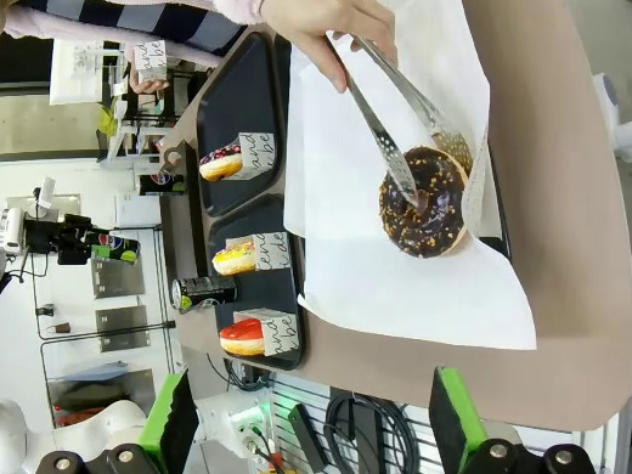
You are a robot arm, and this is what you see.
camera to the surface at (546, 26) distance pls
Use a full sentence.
The depth of the surface at (546, 26) is 11.0 in.

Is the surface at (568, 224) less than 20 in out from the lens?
Yes

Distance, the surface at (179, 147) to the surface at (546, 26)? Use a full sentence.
From the surface at (179, 147) to the surface at (546, 26) it is 36.4 in.

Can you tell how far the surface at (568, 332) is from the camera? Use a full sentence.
The depth at the surface at (568, 332) is 11.2 in.

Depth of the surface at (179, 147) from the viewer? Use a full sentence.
The surface at (179, 147) has a depth from the camera of 41.1 in.

